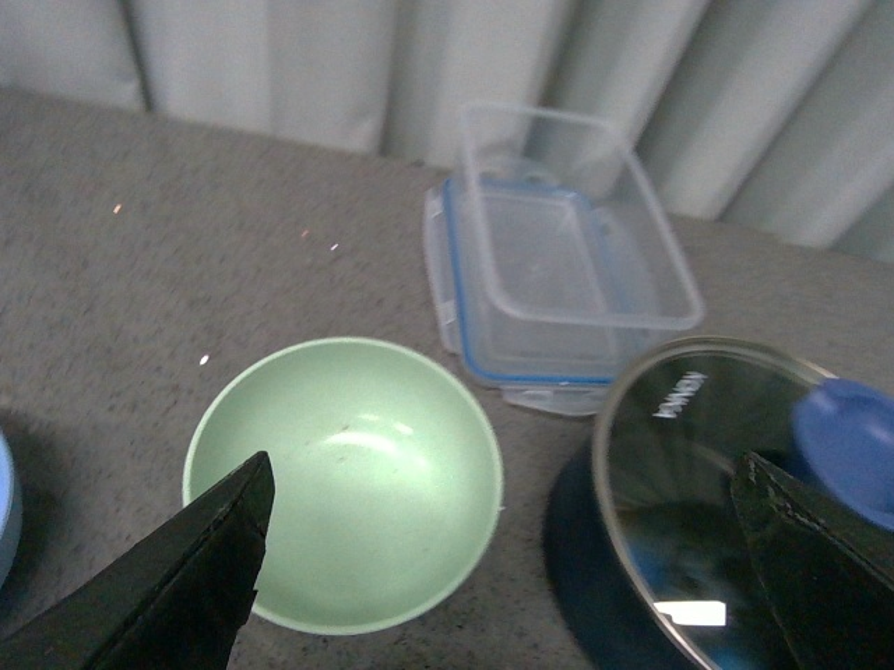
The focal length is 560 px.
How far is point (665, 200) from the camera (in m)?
0.521
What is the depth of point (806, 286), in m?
0.482
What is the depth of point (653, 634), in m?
0.193
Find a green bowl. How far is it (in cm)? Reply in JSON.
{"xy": [342, 482], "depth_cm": 28.4}
